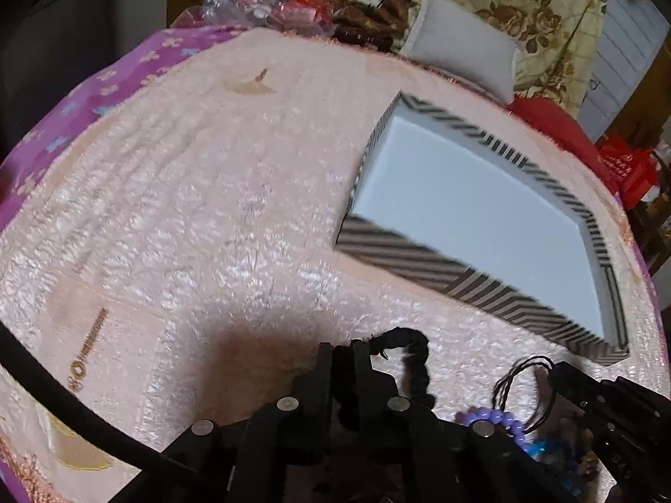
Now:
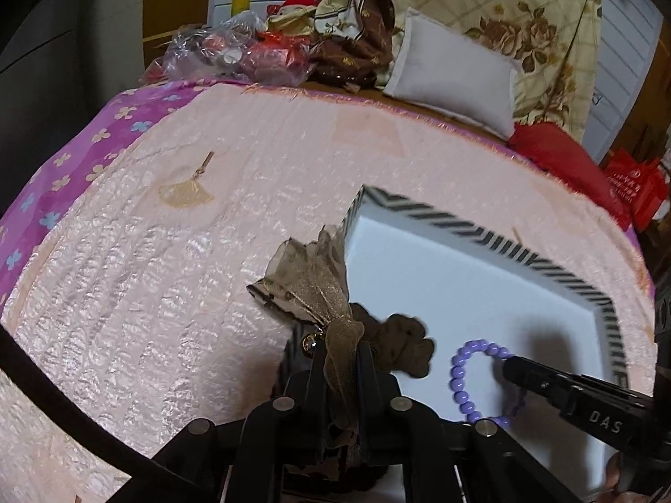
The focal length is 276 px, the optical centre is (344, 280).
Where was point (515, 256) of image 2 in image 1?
[509, 157]
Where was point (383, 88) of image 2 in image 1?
[398, 51]
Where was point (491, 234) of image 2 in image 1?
[491, 137]
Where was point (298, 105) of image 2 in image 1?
[332, 49]
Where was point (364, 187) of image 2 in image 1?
[400, 92]
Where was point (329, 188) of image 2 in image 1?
[367, 98]
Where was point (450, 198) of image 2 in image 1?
hidden
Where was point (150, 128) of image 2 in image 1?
[201, 51]
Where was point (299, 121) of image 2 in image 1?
[335, 59]
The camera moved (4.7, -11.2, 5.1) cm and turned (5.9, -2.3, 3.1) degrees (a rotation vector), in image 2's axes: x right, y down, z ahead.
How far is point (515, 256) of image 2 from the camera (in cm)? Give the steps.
Same point in image 1: (509, 157)
Lens distortion: too large to triangulate
Depth by eye: about 22.9 cm
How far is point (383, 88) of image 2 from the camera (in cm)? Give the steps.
Same point in image 1: (398, 51)
Lens distortion: too large to triangulate
Depth by eye: about 60.9 cm
